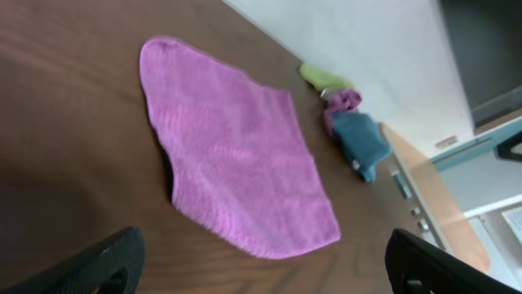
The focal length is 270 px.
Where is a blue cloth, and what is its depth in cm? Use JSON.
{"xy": [356, 130], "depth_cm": 63.1}
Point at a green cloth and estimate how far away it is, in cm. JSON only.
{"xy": [325, 81], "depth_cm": 76.7}
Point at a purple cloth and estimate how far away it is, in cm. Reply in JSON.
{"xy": [345, 99], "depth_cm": 77.2}
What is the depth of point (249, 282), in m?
0.257
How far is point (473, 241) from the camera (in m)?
1.717
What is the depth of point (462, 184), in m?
3.138
